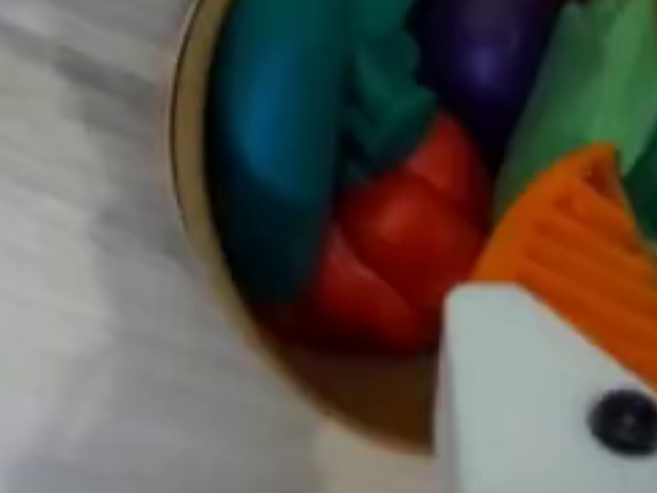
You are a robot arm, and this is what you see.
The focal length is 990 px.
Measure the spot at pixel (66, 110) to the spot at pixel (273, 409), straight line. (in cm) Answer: 11.0
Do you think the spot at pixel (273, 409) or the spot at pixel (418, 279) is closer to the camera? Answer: spot at pixel (418, 279)
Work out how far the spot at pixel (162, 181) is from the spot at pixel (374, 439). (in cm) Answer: 11.0
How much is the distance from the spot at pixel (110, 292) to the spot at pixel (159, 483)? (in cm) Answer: 5.9
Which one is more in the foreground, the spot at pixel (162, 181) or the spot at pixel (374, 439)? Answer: spot at pixel (374, 439)
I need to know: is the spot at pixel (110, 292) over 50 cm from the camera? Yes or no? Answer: no
